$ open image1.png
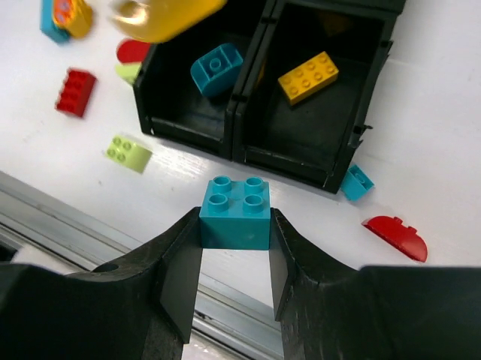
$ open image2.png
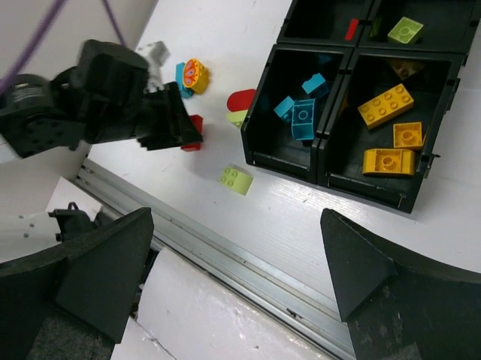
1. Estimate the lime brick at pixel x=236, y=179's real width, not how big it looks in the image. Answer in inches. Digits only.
1.3
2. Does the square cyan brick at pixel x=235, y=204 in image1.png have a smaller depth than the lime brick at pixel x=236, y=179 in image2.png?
yes
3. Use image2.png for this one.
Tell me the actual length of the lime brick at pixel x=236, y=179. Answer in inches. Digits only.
2.0
